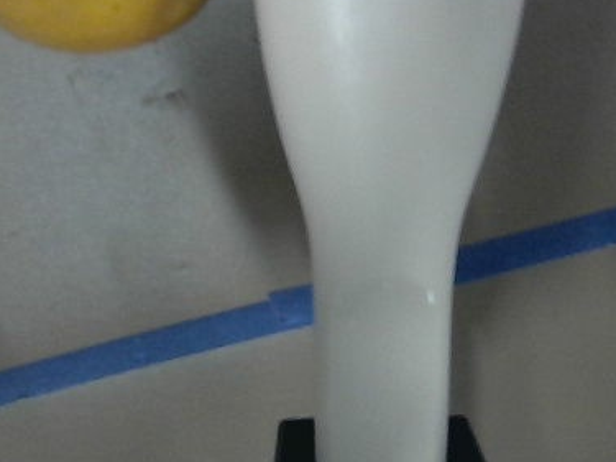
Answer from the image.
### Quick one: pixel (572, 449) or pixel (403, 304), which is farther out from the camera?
pixel (572, 449)

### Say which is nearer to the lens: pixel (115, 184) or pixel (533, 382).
pixel (115, 184)

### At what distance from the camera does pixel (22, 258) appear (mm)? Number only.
173

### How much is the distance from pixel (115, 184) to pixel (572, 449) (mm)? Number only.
138

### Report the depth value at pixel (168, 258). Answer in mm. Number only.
174

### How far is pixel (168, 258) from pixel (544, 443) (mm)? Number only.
111

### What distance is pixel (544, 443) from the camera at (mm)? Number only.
205

